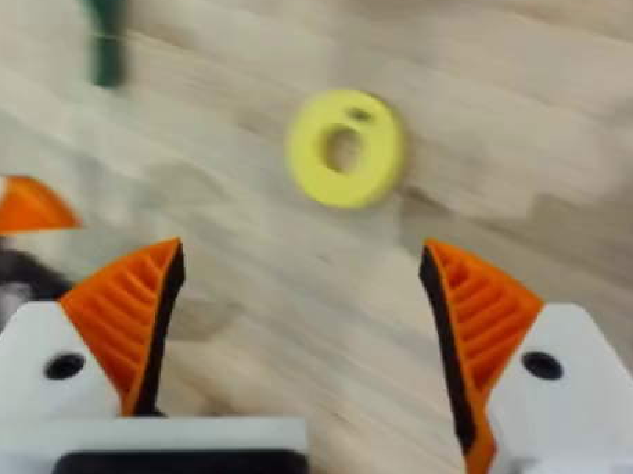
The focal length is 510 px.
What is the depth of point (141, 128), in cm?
49.8
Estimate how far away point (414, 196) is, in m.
0.378
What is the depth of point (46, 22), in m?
0.540
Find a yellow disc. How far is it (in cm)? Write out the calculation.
Location: (342, 110)
Endpoints: (346, 90), (346, 207)
Size in pixels = 207 - 90 = 117 px
Actual size ≈ 8.7 cm
Depth = focal length × actual size / size in pixels = 510 × 8.7 / 117 = 37.9 cm
